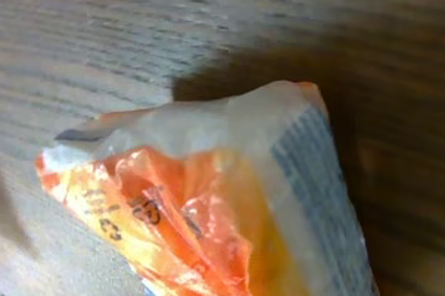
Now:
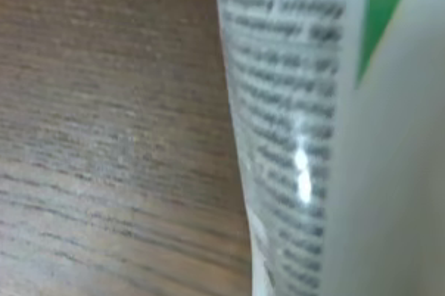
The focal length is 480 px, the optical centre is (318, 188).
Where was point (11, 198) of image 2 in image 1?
[72, 108]
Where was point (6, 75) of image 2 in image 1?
out of view
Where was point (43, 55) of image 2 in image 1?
out of view
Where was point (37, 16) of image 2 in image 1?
out of view
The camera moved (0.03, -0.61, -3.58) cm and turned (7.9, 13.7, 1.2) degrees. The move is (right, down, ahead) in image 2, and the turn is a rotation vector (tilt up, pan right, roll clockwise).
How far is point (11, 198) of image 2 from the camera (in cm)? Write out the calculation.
Same point in image 1: (72, 108)
Lens distortion: small
Corrected for the turn = (72, 108) rotated by (-7.9, -13.7, -1.2) degrees = (-93, 175)
Shift in x = -93 - 11 = -104 px
Pixels from centre = -93 - 318 = -411 px
Depth = (focal length × move right - pixels from centre × move ahead) / shift = (480 × 0.03 - (-411) × (-3.58)) / (-104) = (14.4 - 1471.38) / (-104) = -1456.98 / (-104) = 14.0 cm
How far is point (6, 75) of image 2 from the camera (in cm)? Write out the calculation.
Same point in image 1: out of view, so can't triangulate
Estimated depth ≈ 12.5 cm
